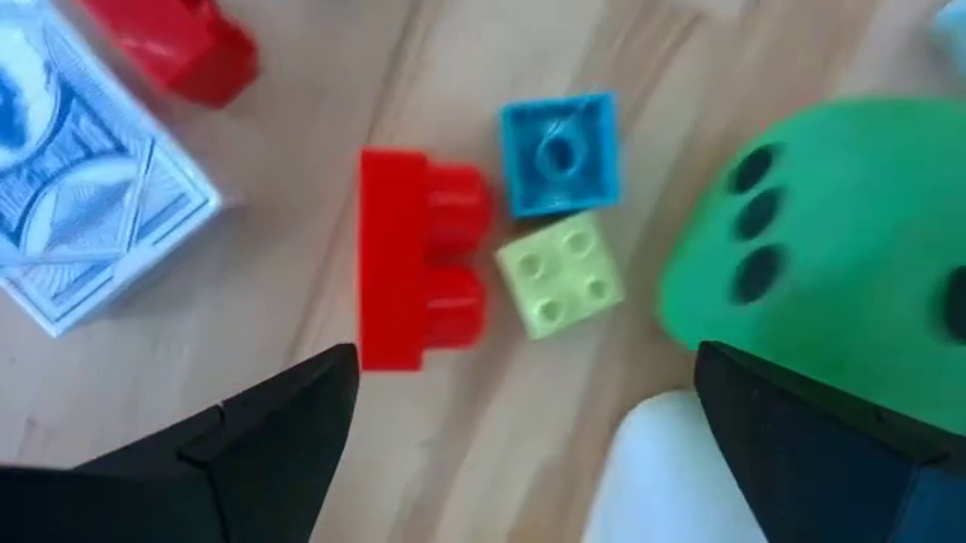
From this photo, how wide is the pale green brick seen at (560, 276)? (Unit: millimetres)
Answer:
About 32 mm.
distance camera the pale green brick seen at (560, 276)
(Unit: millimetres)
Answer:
150 mm, roughly.
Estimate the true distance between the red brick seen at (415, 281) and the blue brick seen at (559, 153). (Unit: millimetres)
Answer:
Estimated: 56 mm.
